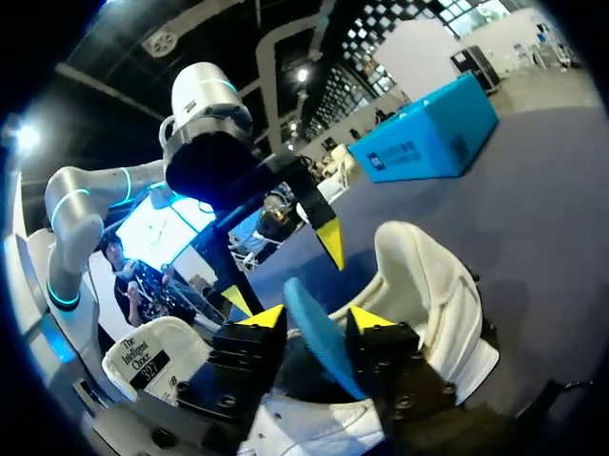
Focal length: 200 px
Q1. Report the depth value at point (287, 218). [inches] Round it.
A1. around 115 in

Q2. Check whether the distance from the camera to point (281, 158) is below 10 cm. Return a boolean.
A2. false

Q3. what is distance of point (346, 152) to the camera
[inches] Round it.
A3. around 106 in

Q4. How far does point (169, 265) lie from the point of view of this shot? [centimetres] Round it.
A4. around 145 cm

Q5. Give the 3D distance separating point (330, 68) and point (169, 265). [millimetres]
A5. around 7815 mm

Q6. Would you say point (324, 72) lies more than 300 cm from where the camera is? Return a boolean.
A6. true

